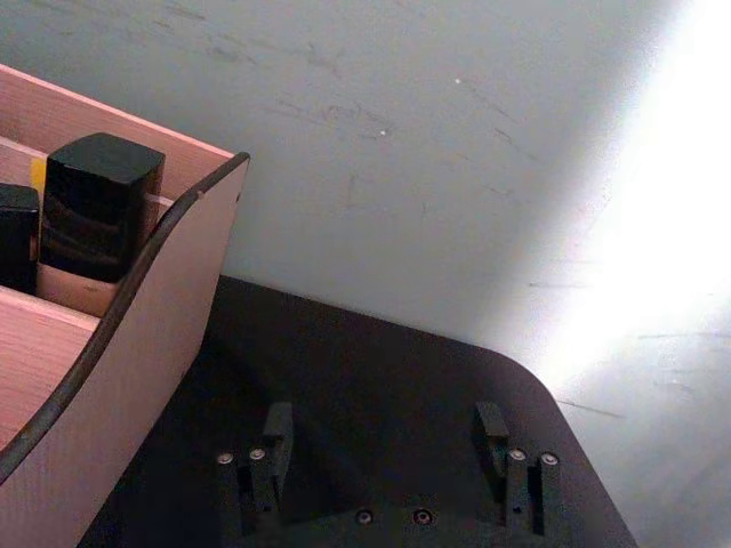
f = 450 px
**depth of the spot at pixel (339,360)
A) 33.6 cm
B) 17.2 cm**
A) 33.6 cm

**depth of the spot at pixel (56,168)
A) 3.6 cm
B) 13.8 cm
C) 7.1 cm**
B) 13.8 cm

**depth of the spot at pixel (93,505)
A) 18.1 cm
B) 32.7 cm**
A) 18.1 cm

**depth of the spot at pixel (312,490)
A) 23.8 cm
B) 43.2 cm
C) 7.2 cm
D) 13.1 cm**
A) 23.8 cm

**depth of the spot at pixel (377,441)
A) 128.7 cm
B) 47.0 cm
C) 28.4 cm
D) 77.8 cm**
C) 28.4 cm

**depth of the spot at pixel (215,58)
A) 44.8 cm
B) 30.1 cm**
B) 30.1 cm

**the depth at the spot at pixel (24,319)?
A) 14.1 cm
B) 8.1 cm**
A) 14.1 cm

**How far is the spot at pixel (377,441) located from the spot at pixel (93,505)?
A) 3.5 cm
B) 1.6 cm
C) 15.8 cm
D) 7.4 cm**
C) 15.8 cm

